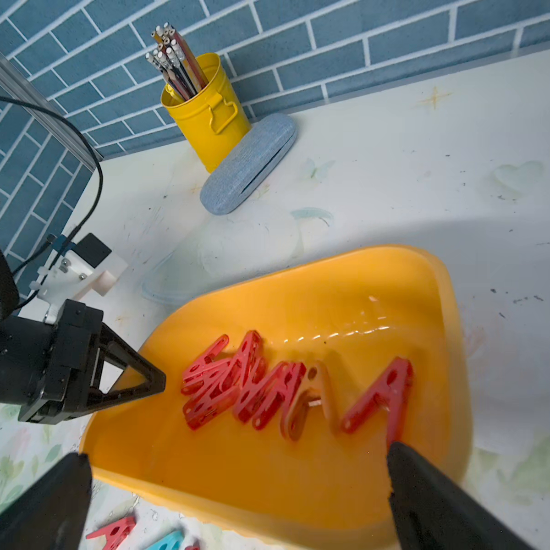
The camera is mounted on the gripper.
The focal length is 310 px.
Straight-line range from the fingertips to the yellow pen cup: 39.7 cm.
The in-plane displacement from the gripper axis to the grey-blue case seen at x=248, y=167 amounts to 2.2 cm right and 3.3 cm up.
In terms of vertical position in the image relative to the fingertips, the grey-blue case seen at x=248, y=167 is further up.
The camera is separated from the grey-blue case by 40.7 cm.
